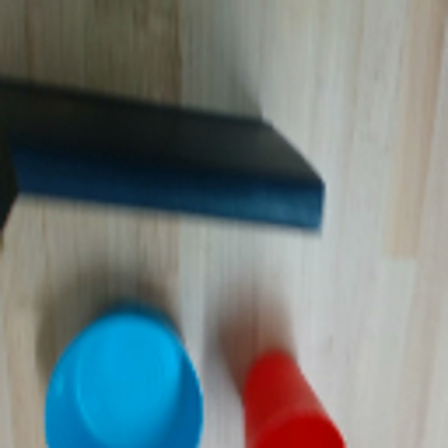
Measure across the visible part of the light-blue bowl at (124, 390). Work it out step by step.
True size ≈ 11.1 cm
Edge pixels: (50, 379), (197, 379)
Size in the image = 197 − 50 = 147 px
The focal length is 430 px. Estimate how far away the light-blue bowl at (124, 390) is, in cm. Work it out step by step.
Distance = focal length × true size ÷ size in the image = 430 × 11.1 ÷ 147 = 32.5 cm
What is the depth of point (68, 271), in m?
0.339
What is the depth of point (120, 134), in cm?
22.4
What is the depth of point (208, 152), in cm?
22.1
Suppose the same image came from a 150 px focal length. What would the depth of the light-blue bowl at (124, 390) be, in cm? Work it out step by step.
Distance = focal length × true size ÷ size in the image = 150 × 11.1 ÷ 147 = 11.3 cm
